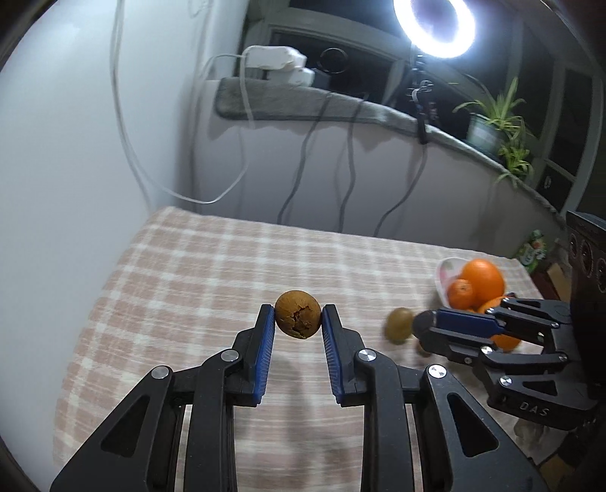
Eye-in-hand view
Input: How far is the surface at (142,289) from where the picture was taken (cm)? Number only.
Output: 19.8
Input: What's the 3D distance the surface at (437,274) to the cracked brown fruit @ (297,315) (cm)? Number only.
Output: 22.3
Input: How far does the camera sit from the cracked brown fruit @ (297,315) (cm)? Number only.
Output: 11.5
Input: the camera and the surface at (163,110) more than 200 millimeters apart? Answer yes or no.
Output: yes
